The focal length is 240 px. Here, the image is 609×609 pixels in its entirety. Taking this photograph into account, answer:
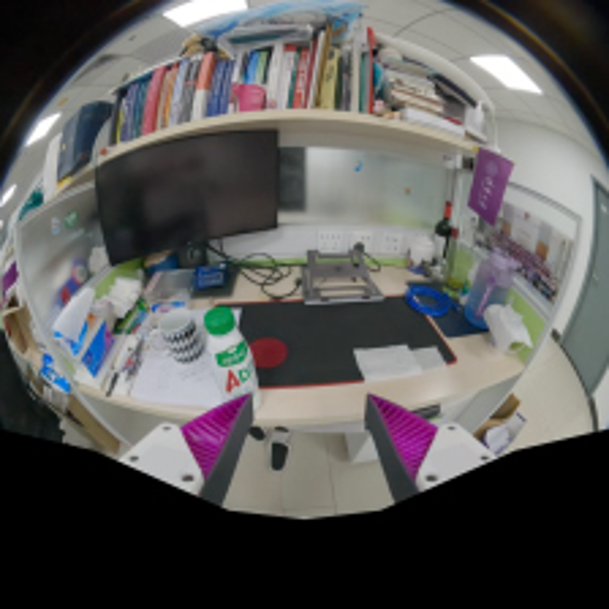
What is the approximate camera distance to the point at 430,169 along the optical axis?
69.9 cm

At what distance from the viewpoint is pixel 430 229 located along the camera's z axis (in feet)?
2.76

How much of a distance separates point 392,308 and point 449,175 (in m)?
0.61

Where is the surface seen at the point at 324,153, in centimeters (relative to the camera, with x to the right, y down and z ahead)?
(6.2, -49.2, 66.9)

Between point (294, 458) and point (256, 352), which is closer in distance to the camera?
point (256, 352)

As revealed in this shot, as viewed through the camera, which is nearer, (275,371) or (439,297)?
(275,371)

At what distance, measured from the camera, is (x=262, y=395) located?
41.8 cm

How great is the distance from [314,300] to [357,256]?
24.5 cm

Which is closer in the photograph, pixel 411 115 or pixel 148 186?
pixel 411 115

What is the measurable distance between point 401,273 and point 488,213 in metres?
0.45

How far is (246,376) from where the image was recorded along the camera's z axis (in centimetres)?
33.3

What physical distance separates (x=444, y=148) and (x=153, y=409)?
1038mm

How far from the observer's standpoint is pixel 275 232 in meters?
0.79

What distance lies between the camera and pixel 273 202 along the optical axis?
26.84 inches

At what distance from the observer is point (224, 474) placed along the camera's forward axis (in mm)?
78

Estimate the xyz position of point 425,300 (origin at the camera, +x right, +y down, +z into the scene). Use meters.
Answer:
(0.374, -0.009, 0.679)

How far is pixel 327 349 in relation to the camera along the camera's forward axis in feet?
1.70
